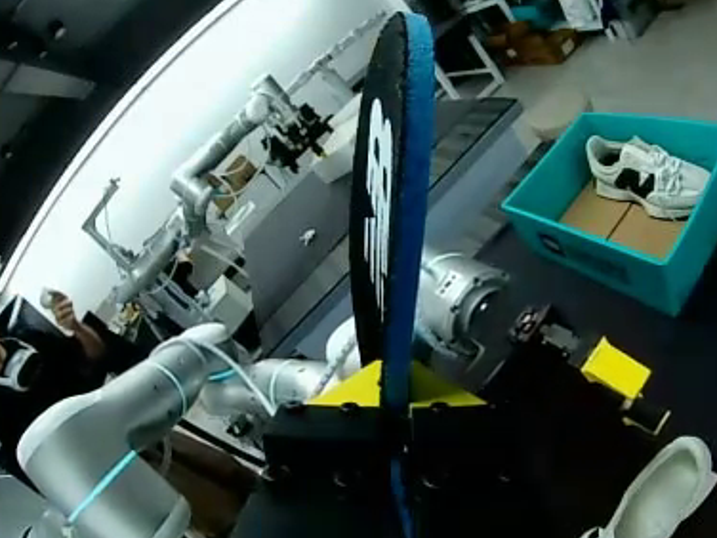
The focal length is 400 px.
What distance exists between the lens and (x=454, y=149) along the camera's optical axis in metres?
1.360

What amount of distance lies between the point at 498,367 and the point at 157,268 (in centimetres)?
173.8

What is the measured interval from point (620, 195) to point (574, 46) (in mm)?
3096

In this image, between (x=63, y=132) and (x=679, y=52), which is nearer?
(x=679, y=52)

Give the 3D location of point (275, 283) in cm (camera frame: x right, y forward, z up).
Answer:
(-35.4, 169.0, -6.5)

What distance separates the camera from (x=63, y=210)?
12.978 feet

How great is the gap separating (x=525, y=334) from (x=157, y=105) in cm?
472.8

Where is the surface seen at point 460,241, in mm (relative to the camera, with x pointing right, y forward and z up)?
(256, 985, 67)

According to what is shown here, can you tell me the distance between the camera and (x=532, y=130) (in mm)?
1645

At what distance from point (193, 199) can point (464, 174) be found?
957mm

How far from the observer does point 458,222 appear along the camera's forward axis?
137.1 centimetres

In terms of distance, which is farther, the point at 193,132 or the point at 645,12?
the point at 193,132

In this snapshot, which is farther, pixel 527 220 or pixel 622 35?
pixel 622 35

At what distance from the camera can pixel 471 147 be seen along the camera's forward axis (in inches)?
50.88

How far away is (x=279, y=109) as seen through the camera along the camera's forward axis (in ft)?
4.874

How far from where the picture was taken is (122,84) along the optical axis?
12.026ft

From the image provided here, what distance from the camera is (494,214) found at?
0.950 metres

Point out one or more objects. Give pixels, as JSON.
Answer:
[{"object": "insole", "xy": [388, 205]}]
